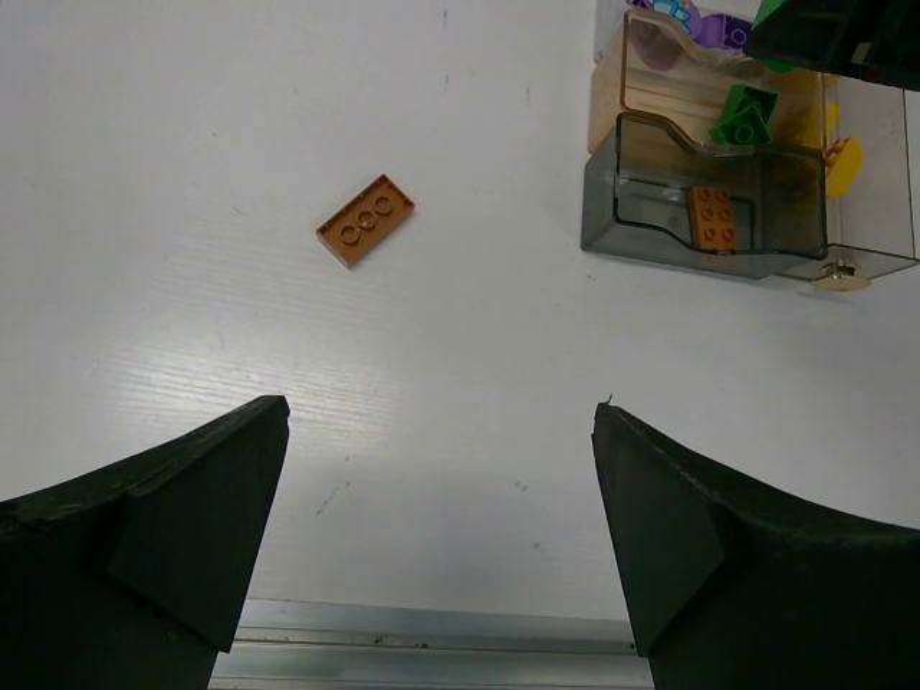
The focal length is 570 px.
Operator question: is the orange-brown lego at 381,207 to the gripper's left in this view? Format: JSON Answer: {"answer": true}
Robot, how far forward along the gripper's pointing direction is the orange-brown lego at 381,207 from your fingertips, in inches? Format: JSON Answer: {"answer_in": 9.5}
